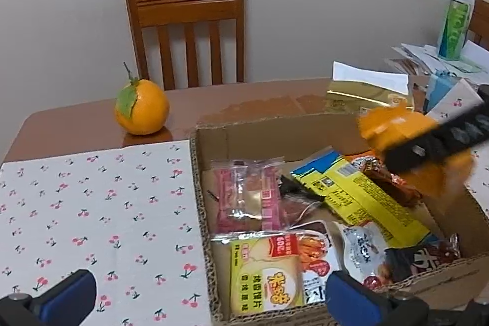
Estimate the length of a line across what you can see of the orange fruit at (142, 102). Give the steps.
True span ≈ 8.2 cm
Endpoints: (135, 134), (148, 80)
Apparent span = √((148 - 135)² + (134 - 80)²) = 56 px
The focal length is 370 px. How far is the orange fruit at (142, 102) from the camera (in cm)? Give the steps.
Depth = focal length × true span / apparent span = 370 × 8.2 / 56 = 54.2 cm
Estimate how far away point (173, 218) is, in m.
0.404
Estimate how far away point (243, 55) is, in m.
1.194
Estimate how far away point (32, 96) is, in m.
1.276
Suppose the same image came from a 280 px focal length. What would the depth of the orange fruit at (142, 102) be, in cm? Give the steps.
Depth = focal length × true span / apparent span = 280 × 8.2 / 56 = 41.0 cm
